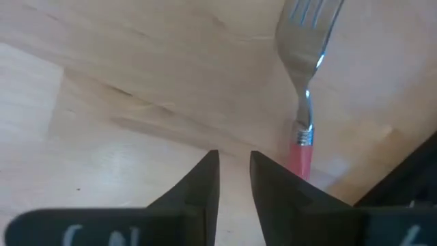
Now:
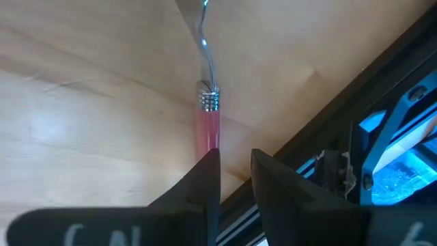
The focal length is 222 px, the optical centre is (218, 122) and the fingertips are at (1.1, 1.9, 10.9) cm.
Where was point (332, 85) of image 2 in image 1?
[410, 140]
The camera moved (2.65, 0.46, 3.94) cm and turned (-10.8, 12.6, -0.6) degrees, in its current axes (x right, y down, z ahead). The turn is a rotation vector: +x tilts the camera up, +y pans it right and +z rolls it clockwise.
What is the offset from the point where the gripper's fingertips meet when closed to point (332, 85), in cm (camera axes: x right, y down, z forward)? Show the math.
Same point in image 1: (410, 140)
Lens distortion: small
With the camera's turn undone = (410, 140) rotated by (10.8, -12.6, 0.6) degrees = (338, 100)
Disparity in y = 100 - 85 = 15 px
Pixels from centre = 100 - 122 = -22 px
Depth = (focal length * move down - pixels from centre * move ahead) / disparity = (222 * 0.46 - (-22) * 3.94) / 15 = (102.12 - (-86.68)) / 15 = 188.8 / 15 = 12.6 cm
Right of the camera = (x - centre x) * depth / focal length = (332 - 218) * 12.6 / 222 = 6.5 cm
Down from the camera = (y - centre y) * depth / focal length = (85 - 122) * 12.6 / 222 = -2.1 cm
From the fingertips = (right, down, depth) - fingertips = (6.5, -2.1, 12.6) - (1.1, 1.9, 10.9) = (5.4, -4.0, 1.7) cm
Would the fingertips close on that exact spot? no
